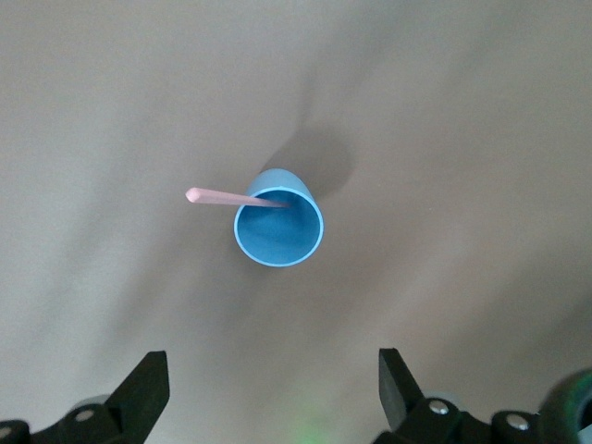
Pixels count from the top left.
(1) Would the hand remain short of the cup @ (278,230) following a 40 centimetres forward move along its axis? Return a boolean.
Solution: false
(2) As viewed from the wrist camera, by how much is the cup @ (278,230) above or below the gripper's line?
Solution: 2.6 centimetres up
